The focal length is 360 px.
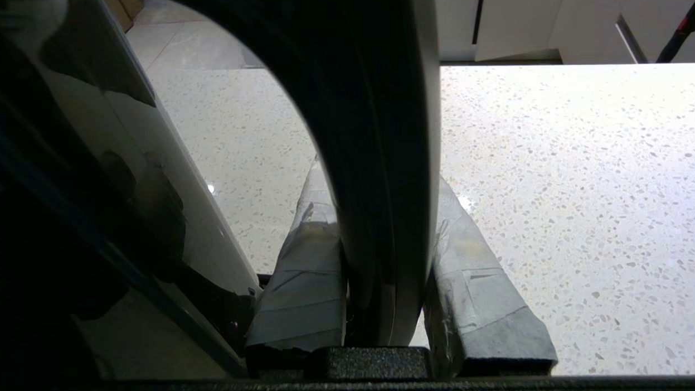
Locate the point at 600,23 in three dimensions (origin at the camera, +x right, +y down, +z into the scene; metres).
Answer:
(0.818, -0.555, 1.143)

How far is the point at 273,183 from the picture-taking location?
1.039 feet

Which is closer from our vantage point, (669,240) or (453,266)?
(453,266)

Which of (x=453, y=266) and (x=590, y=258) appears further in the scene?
(x=590, y=258)

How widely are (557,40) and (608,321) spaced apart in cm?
160.7

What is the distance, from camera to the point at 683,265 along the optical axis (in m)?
0.222

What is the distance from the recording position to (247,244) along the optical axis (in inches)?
11.14

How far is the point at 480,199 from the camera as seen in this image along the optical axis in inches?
10.81

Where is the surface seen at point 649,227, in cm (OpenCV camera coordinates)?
(20.5, 2.2, 24.0)

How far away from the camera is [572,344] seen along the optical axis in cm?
20.6

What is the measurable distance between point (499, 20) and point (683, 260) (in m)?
1.462

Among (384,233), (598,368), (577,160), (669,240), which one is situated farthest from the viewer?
(577,160)

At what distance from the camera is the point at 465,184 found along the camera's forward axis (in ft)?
0.936

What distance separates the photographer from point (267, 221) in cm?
29.2

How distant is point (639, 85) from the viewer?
320 mm

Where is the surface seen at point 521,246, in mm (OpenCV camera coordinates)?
(121, 35, 247)

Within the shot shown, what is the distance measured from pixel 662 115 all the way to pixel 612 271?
0.163 metres

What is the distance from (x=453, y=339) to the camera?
70 millimetres

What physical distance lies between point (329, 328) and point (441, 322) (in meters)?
0.024

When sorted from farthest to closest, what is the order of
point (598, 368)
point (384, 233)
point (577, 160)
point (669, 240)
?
point (577, 160) → point (669, 240) → point (598, 368) → point (384, 233)

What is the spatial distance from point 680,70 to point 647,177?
0.145m

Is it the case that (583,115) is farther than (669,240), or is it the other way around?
(583,115)

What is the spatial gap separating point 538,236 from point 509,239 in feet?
0.065
